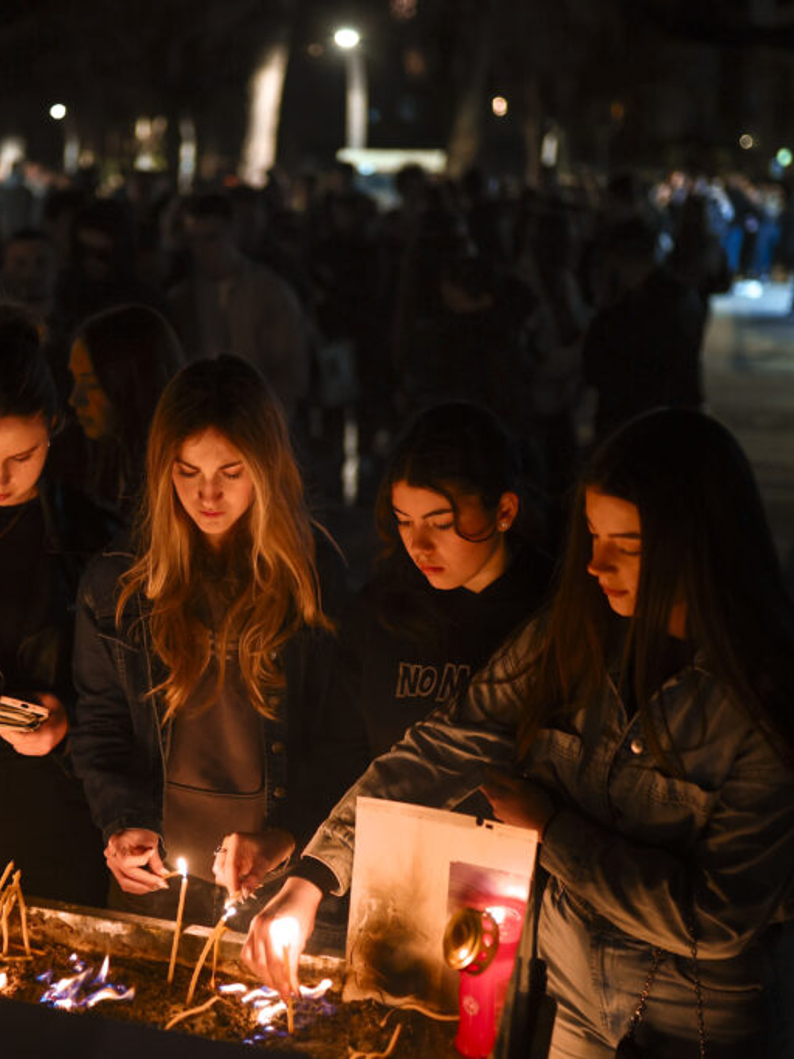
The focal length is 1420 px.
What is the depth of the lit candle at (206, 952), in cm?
246.5
